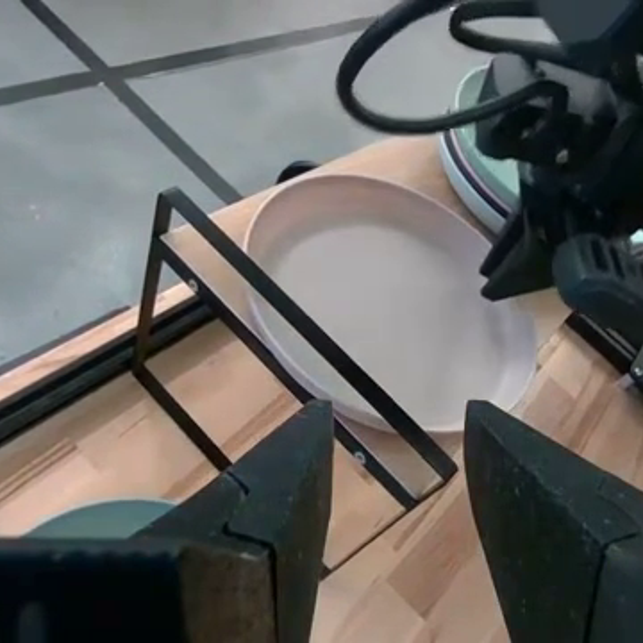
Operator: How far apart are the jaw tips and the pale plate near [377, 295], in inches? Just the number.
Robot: 9.8
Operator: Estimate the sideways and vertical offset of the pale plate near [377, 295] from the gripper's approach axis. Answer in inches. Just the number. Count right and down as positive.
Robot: [0.1, 1.9]
